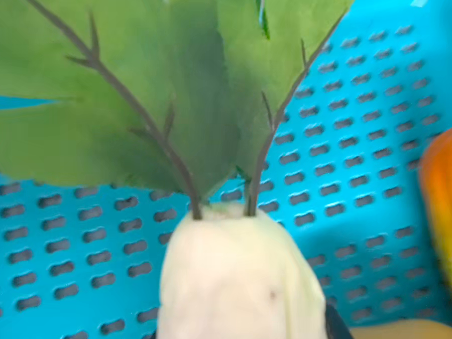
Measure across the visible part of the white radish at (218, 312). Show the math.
Real size ≈ 3.6 cm
Edges: (159, 312), (324, 312)
Size in pixels = 324 - 159 = 165 px
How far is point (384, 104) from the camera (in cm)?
16.8
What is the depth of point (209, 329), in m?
0.065
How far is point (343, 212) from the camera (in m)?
0.159
